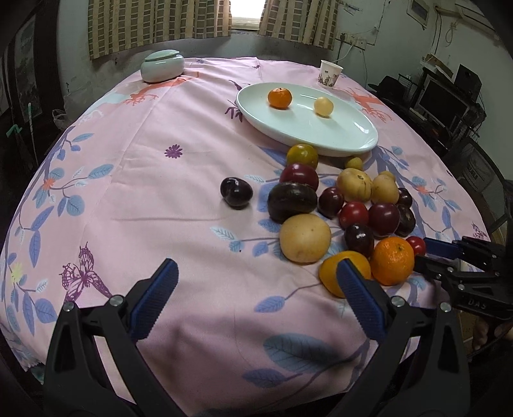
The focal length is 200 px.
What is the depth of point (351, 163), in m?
0.24
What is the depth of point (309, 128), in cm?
30.5
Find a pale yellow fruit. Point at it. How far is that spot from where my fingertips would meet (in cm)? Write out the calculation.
Where the fingertips would meet: pixel (256, 255), depth ≈ 13.1 cm
Pale yellow fruit: pixel (305, 235), depth ≈ 15.1 cm
Forward = object depth − fingertip depth = 15.1 − 13.1 = 2.0 cm
Right of the fingertips ≈ 3.9 cm
Down from the fingertips ≈ -1.0 cm
Total distance = √(forward² + right² + down²) = √(2.0² + 3.9² + (-1.0)²) = 4.5 cm
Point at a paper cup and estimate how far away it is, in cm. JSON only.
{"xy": [330, 71], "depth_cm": 46.3}
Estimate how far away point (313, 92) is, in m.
0.38
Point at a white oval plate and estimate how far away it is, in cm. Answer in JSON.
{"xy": [344, 133], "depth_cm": 31.4}
